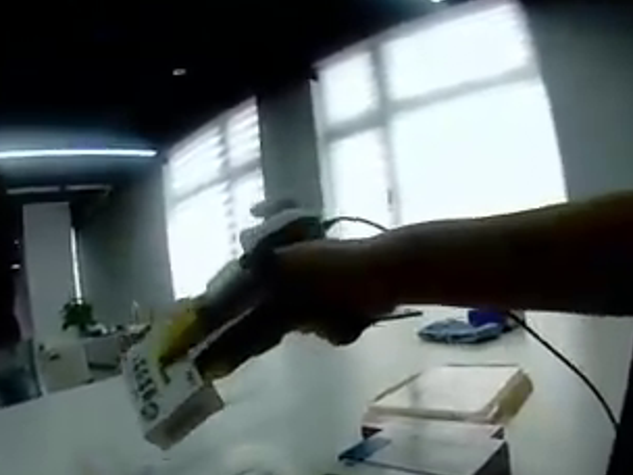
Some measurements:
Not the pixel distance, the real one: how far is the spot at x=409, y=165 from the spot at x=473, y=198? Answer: ~0.55 m
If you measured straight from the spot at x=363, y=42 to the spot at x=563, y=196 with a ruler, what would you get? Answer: ~1.97 m
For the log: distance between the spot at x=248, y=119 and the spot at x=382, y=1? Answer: ~1.77 m
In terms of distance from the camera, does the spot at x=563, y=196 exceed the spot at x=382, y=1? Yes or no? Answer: No
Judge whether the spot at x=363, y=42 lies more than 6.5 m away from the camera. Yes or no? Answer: No
